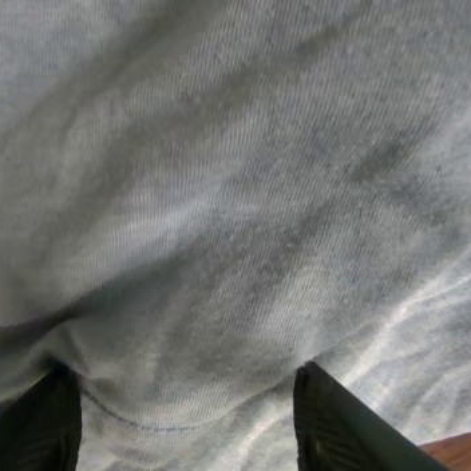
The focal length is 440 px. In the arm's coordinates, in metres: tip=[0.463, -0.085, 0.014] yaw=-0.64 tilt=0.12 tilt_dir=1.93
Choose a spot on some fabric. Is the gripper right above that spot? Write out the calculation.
Fabric: at (175, 189)
Going straight down, the gripper lands at: (185, 384)
Error right in the image ≈ -0.001 m
Error up in the image ≈ 0.047 m
Image right, in the arm's axes = (cos(yaw), sin(yaw)) = (cos(-0.64), sin(-0.64)) = (0.802, -0.597)
Image up, in the arm's axes = (-sin(yaw), cos(yaw)) = (0.597, 0.802)
Move = error right × image right + error up × image up = -0.001 × (0.802, -0.597) + 0.047 × (0.597, 0.802) = (0.027, 0.038) m
Goal = tip + move = (0.463, -0.085) + (0.027, 0.038) = (0.490, -0.047) m
Distance to move = √(0.027² + 0.038²) = 0.047 m
Lined up (within 0.02 m)? 0.047 ≥ 0.02, so no
